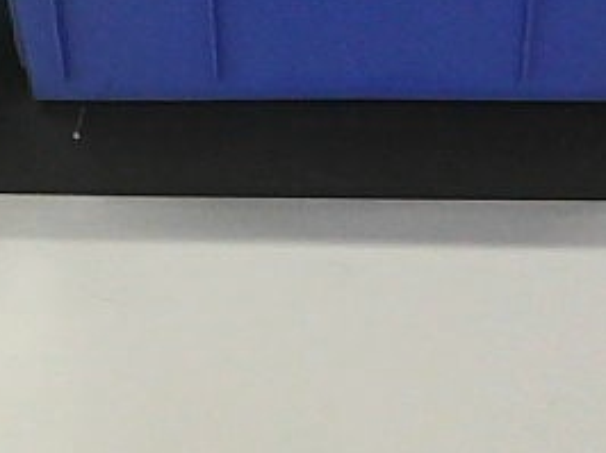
<question>What's the distance from my viewpoint to the spot at 219,287? Give it in centimetres. Use a full sentence.</question>
<answer>The distance from the camera to the spot at 219,287 is 58.8 centimetres.</answer>
<question>At which pixel can you see the white table, and how far away, in centimetres?</question>
<answer>210,363, 52.0 centimetres</answer>
